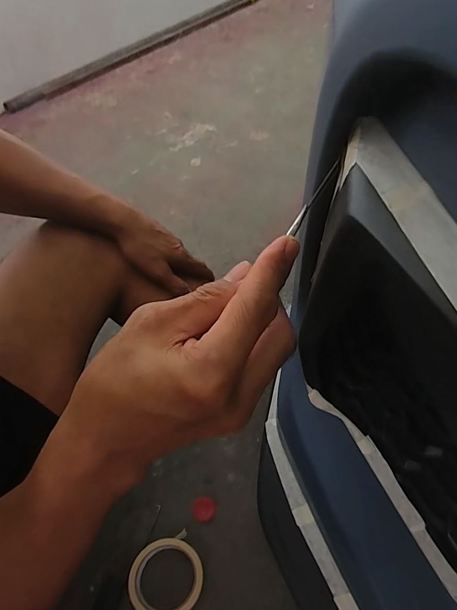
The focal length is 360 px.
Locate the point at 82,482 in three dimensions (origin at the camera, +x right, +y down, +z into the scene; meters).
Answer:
(-0.079, 0.099, 0.184)

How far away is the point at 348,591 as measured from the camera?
25.7cm

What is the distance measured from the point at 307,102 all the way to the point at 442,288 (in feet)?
4.85

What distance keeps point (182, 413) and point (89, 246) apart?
1.190 feet

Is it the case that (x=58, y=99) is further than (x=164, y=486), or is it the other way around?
(x=58, y=99)

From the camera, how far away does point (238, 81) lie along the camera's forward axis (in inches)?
61.62

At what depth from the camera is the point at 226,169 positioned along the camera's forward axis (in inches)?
46.07

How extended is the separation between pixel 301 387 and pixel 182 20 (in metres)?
2.12

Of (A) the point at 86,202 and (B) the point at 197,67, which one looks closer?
(A) the point at 86,202

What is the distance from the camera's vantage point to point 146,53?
5.864 feet

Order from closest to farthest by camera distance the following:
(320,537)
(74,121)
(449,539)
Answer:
(449,539) < (320,537) < (74,121)

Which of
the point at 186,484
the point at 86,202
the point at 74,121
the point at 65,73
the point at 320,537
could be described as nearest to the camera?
the point at 320,537

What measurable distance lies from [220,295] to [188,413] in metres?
0.07

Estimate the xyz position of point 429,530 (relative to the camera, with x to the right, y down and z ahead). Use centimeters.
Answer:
(15.5, 17.4, 23.4)

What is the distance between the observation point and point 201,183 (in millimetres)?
1130

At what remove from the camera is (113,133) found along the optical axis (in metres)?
1.37

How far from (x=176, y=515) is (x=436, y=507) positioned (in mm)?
386

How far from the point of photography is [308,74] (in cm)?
153.8

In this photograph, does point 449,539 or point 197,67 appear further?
point 197,67

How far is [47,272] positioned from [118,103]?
1273 millimetres

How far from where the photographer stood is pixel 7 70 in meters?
1.46

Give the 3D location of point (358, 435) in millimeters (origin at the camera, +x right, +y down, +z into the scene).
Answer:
(117, 119, 295)

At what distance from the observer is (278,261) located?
0.18 m
